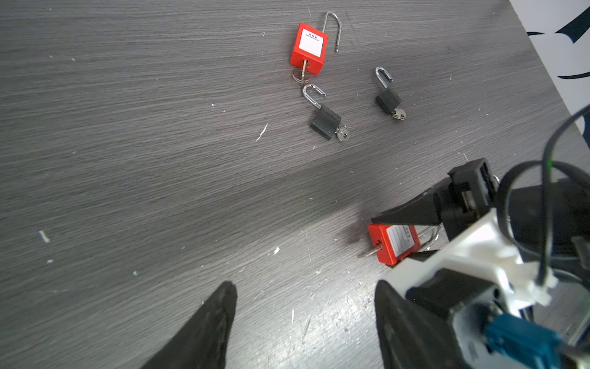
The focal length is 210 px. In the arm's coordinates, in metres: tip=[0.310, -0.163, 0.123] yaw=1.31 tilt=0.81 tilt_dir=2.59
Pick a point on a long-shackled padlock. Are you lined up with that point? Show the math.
Long-shackled padlock: at (388, 99)
Where the gripper would land if lowered straight down: (266, 269)
Offset right in the image ≈ 0.153 m
Offset up in the image ≈ 0.196 m
Image right, in the arm's axes = (cos(yaw), sin(yaw)) = (cos(1.31), sin(1.31)) = (0.258, 0.966)
Image up, in the arm's axes = (-sin(yaw), cos(yaw)) = (-0.966, 0.258)
Move = offset right × image right + offset up × image up = 0.153 × (0.258, 0.966) + 0.196 × (-0.966, 0.258) = (-0.150, 0.198) m
Target = tip + move = (0.310, -0.163) + (-0.150, 0.198) = (0.160, 0.035) m
Distance to move = √((-0.150)² + 0.198²) = 0.248 m
Lined up (within 0.02 m)? 0.248 ≥ 0.02, so no
